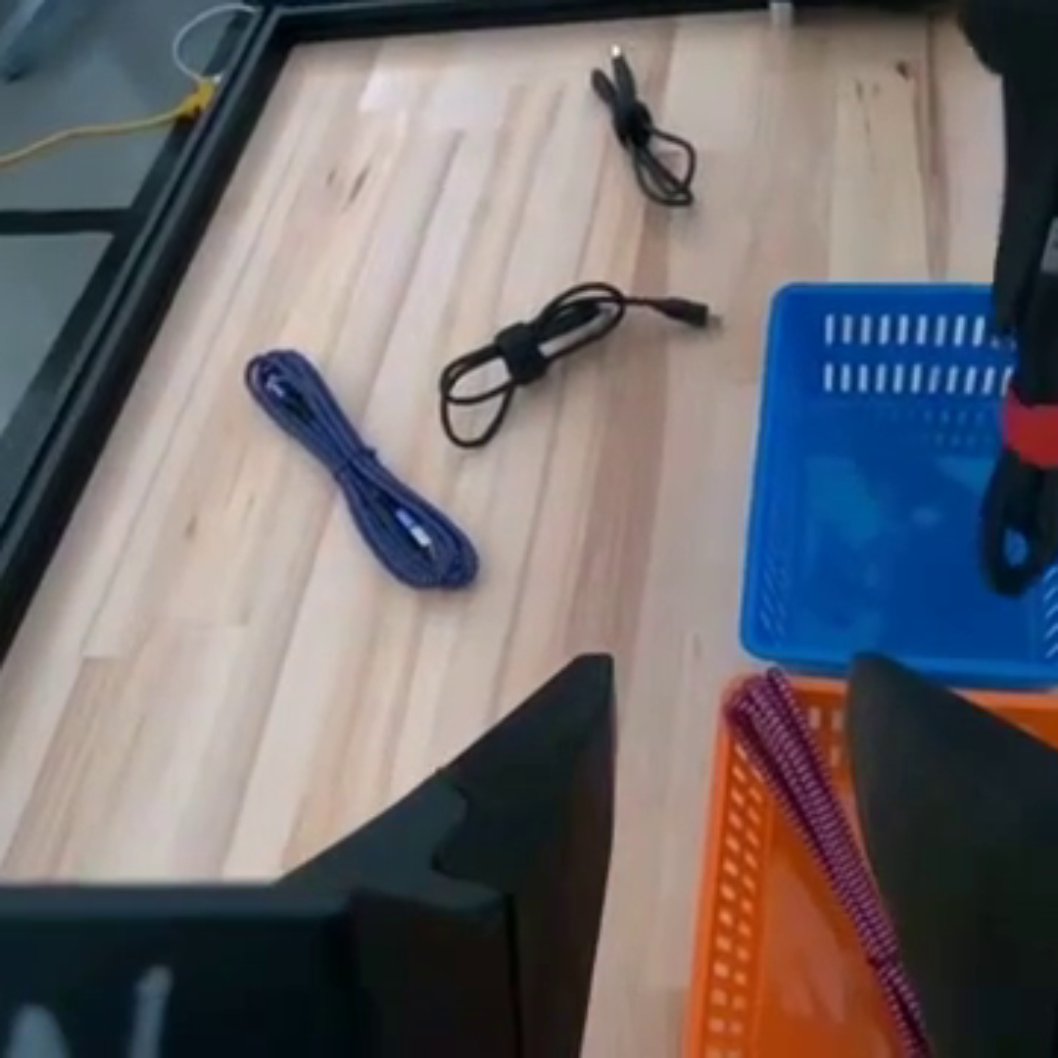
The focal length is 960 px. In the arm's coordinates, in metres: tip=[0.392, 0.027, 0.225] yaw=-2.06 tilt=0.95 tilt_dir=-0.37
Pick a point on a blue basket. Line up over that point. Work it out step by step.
Blue basket: pixel (880, 545)
Going straight down, the gripper lands at: (801, 998)
Gap right in the image ≈ 0.044 m
Gap up in the image ≈ 0.158 m
Image right, in the arm's axes = (cos(yaw), sin(yaw)) = (cos(-2.06), sin(-2.06)) = (-0.470, -0.883)
Image up, in the arm's axes = (-sin(yaw), cos(yaw)) = (0.883, -0.470)
Move = gap right × image right + gap up × image up = 0.044 × (-0.470, -0.883) + 0.158 × (0.883, -0.470) = (0.119, -0.113) m
Goal = tip + move = (0.392, 0.027) + (0.119, -0.113) = (0.511, -0.086) m
Distance to move = √(0.119² + (-0.113)²) = 0.164 m
Already lined up (within 0.02 m)? 0.164 ≥ 0.02, so no
